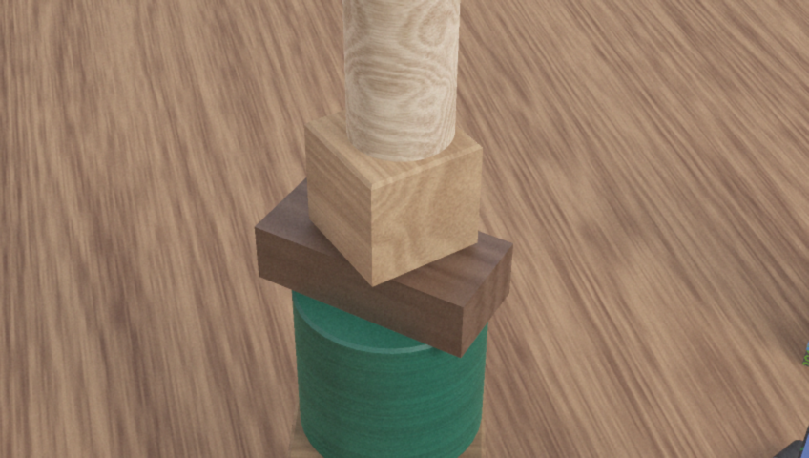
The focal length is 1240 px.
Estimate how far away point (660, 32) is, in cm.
69.0
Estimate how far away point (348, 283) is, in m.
0.338
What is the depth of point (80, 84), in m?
0.645
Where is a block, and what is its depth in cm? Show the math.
Location: (391, 200)
Opposite edges: (308, 195), (479, 205)
Size in pixels = √((479 − 308)² + (205 − 195)²) = 171 px
Actual size ≈ 4.7 cm
Distance = focal length × actual size ÷ size in pixels = 1240 × 4.7 ÷ 171 = 34.1 cm
